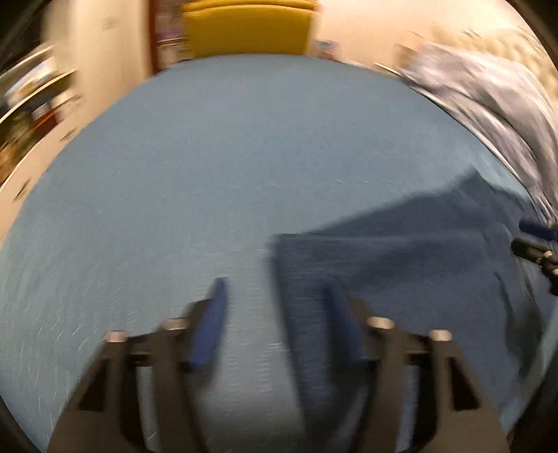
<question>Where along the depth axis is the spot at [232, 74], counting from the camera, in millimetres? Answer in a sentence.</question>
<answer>The range from the camera to the spot at [232, 74] is 548 millimetres.</answer>
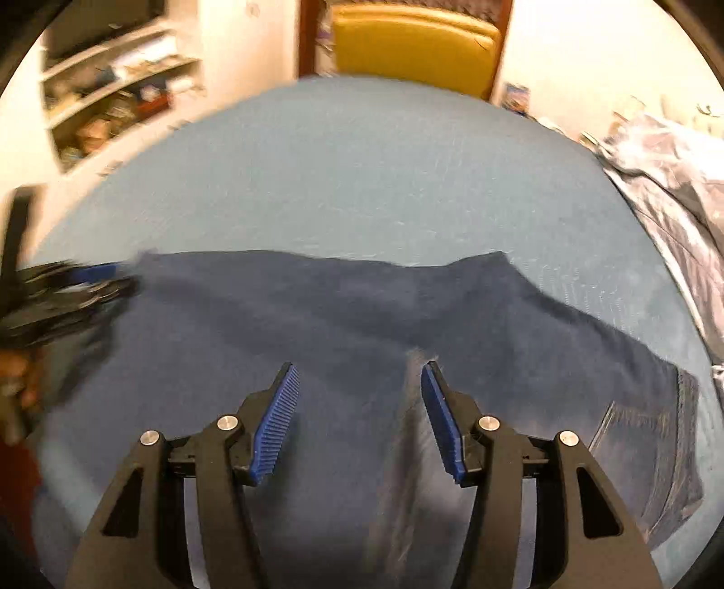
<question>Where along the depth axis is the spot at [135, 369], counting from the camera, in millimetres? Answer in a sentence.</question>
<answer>The range from the camera to the spot at [135, 369] is 140 millimetres.</answer>
